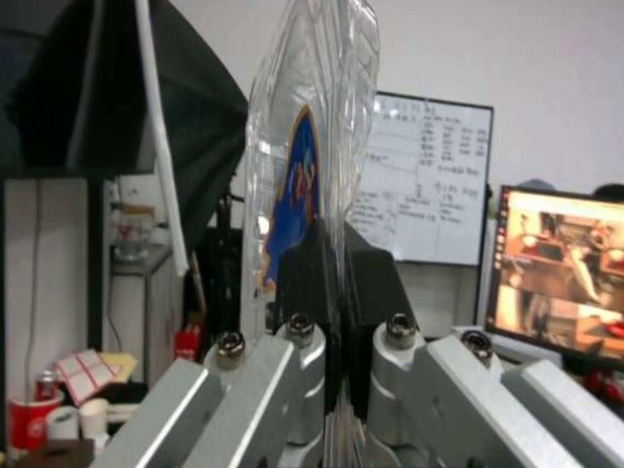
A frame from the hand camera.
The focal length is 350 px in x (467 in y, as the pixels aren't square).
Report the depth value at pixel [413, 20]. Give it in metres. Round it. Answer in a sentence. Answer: Relative to the camera, pixel [413, 20] sits at a depth of 2.6m.
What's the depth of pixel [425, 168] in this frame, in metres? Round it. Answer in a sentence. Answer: Seen from the camera, pixel [425, 168] lies at a depth of 2.6m.
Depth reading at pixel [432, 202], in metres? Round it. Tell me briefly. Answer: The camera depth at pixel [432, 202] is 2.6m.
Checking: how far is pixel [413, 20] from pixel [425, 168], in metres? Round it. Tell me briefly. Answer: As the crow flies, pixel [413, 20] to pixel [425, 168] is 0.8m.
